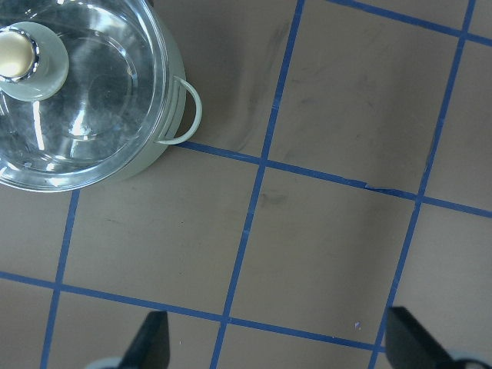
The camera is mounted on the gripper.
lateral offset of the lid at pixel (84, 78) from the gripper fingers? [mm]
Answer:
left 192
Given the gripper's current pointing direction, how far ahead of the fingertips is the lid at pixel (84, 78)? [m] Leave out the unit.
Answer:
0.246
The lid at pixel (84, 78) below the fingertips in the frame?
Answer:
no
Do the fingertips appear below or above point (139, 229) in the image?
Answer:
below
